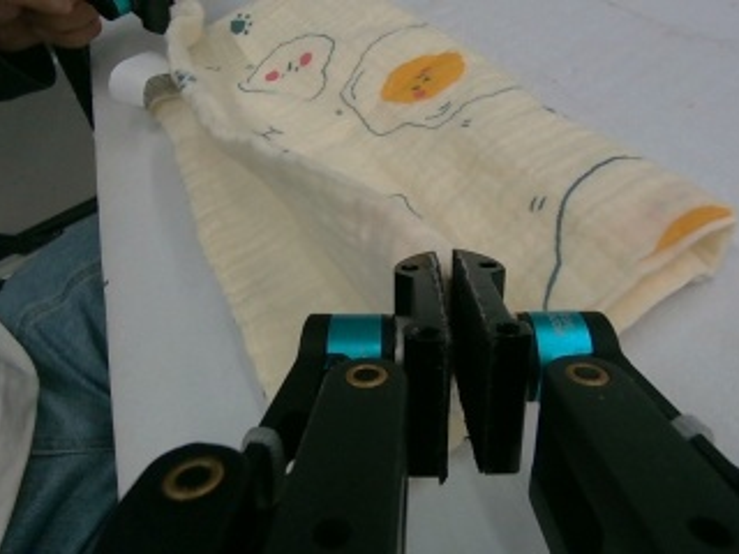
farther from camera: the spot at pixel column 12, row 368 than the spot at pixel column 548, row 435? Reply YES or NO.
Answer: YES
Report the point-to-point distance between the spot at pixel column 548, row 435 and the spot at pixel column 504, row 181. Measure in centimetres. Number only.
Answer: 11
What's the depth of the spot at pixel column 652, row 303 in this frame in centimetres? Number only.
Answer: 13
